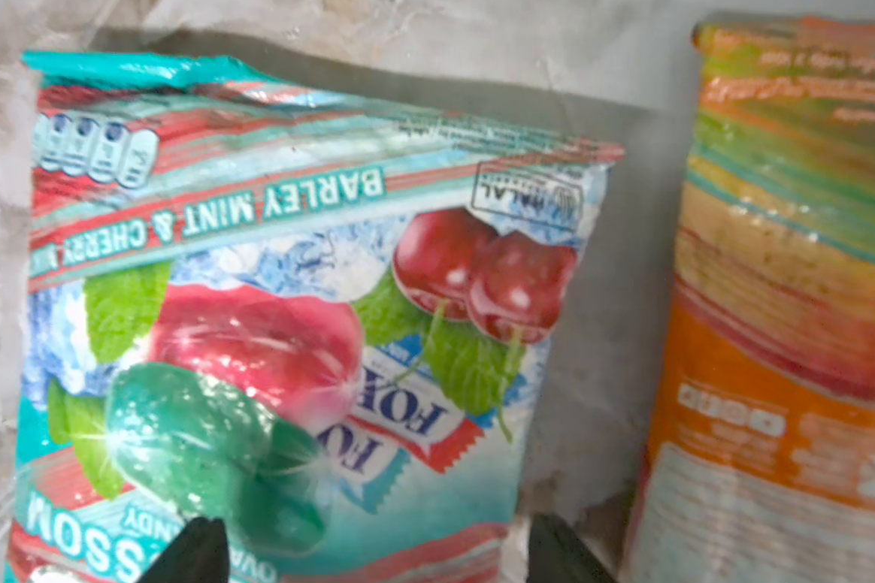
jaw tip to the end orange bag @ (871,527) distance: 8.4 cm.
